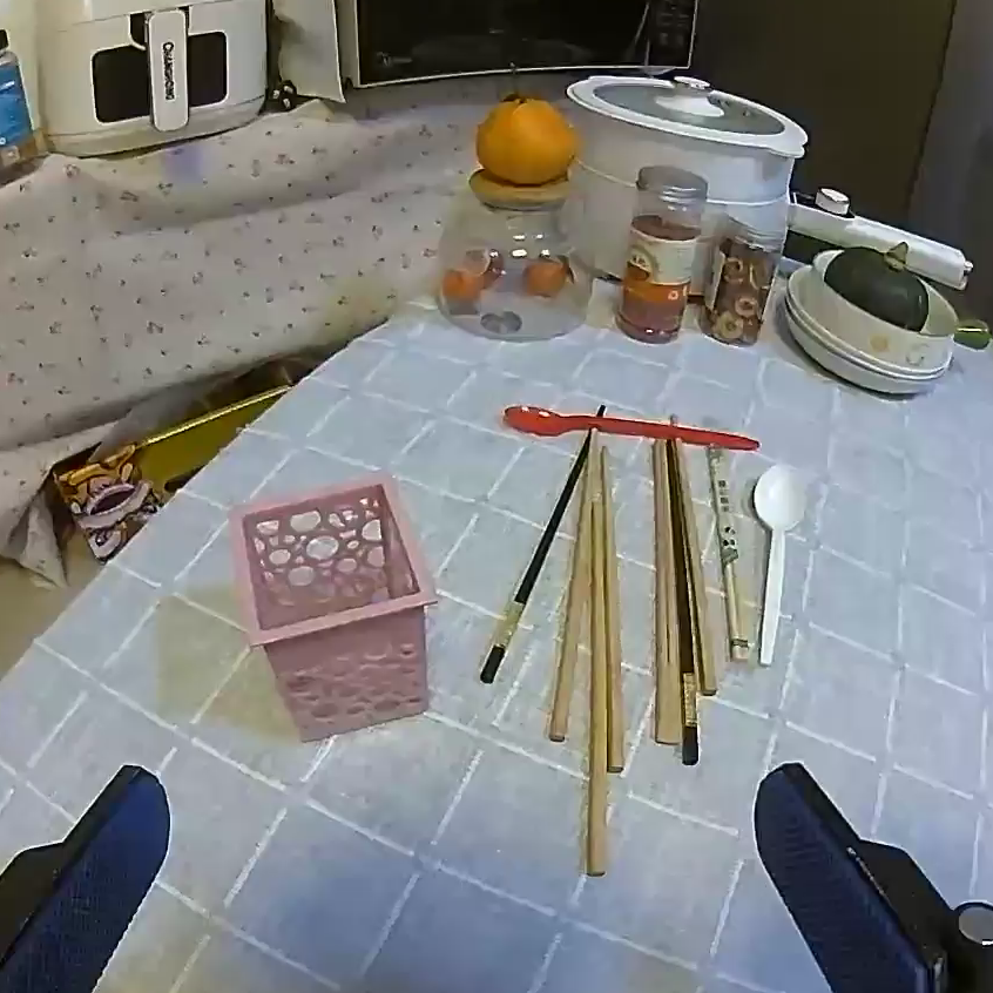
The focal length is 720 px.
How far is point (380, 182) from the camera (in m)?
0.698
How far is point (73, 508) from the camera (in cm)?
68.1
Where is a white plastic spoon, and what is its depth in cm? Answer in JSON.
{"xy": [775, 493], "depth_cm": 46.7}
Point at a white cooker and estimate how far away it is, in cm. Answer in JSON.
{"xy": [639, 122], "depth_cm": 50.9}
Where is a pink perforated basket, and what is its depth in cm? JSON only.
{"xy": [332, 573], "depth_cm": 35.2}
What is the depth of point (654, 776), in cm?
34.5
